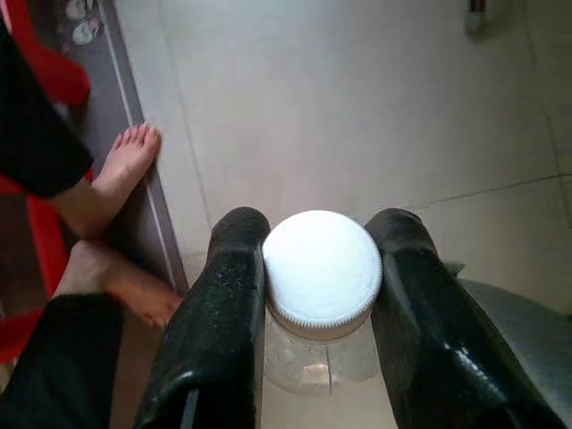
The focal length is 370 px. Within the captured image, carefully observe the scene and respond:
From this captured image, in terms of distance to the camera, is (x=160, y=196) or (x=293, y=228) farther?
(x=160, y=196)

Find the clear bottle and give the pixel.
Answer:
(316, 357)

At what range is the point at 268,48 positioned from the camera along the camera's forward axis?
26.33 inches

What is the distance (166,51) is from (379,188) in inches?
18.85

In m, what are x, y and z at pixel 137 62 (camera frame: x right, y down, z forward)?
(-0.290, -0.286, 0.707)

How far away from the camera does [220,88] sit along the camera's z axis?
2.254ft

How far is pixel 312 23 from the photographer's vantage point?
0.653 metres

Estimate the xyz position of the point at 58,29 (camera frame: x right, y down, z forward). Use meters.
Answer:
(-0.454, -0.357, 0.727)

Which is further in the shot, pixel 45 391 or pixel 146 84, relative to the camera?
pixel 146 84

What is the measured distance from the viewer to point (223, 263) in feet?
0.237

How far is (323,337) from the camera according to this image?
0.076m

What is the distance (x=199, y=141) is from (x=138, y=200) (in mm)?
175

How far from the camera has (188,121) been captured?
0.701 m

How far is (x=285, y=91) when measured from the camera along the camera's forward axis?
666 millimetres

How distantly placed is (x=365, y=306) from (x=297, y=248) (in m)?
0.019

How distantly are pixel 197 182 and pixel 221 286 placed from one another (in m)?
0.660

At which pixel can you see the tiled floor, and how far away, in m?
(358, 108), 0.643 m

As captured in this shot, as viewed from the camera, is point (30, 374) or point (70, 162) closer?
point (30, 374)

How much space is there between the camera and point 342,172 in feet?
2.138
